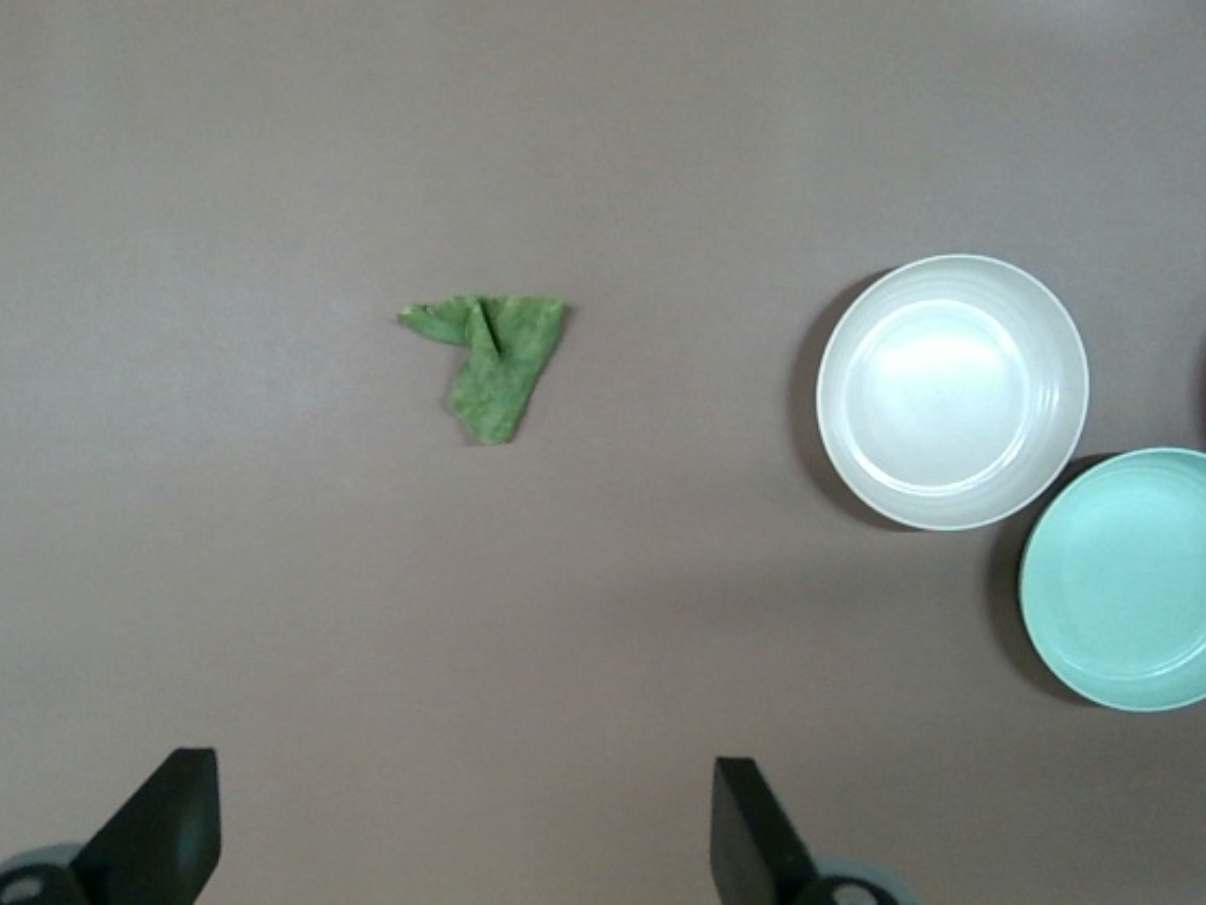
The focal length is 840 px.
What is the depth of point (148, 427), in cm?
61.8
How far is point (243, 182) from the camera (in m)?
0.605
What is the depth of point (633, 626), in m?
0.634
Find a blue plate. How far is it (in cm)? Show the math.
Location: (1111, 585)
Edge pixels: (1112, 460), (1112, 706)
Size in pixels = 706 - 460 = 246 px
Real size: about 18.6 cm
Depth = focal length * real size / size in pixels = 840 * 18.6 / 246 = 63.5 cm
